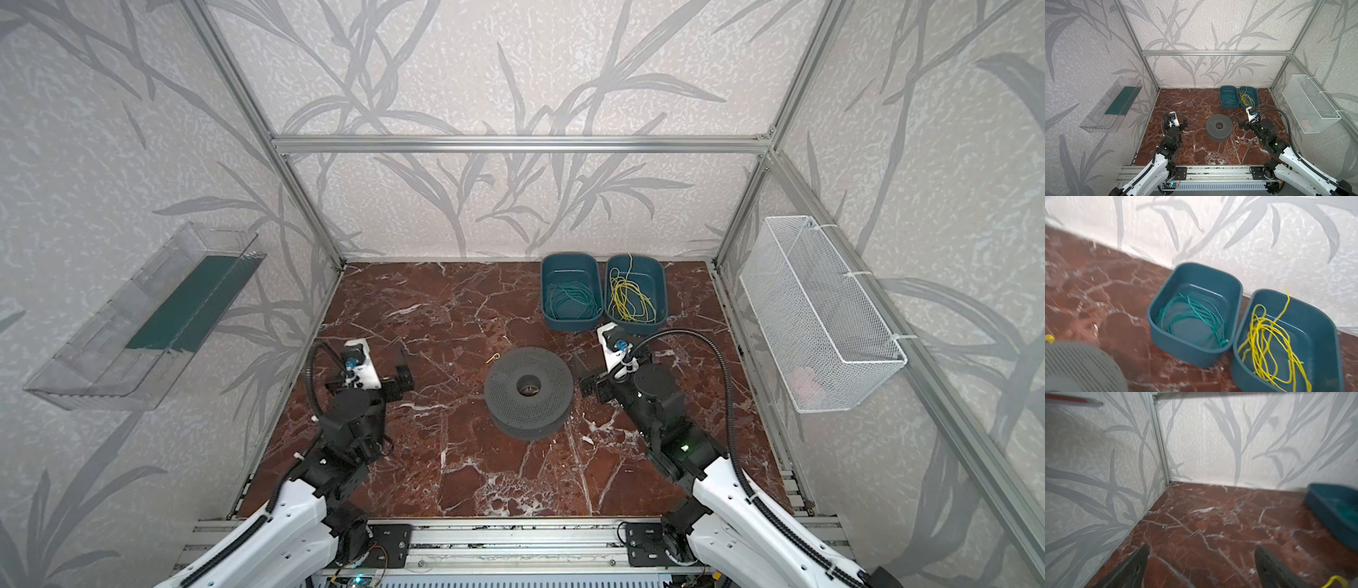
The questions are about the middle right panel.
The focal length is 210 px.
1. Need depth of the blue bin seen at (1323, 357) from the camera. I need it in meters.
The blue bin seen at (1323, 357) sits about 0.453 meters away.
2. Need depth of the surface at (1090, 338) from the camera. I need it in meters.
The surface at (1090, 338) sits about 0.377 meters away.
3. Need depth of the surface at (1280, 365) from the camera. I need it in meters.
The surface at (1280, 365) sits about 0.444 meters away.
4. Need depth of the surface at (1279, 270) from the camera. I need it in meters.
The surface at (1279, 270) sits about 0.588 meters away.
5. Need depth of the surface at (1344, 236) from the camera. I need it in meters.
The surface at (1344, 236) sits about 0.516 meters away.
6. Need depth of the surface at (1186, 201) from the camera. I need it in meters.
The surface at (1186, 201) sits about 0.548 meters away.
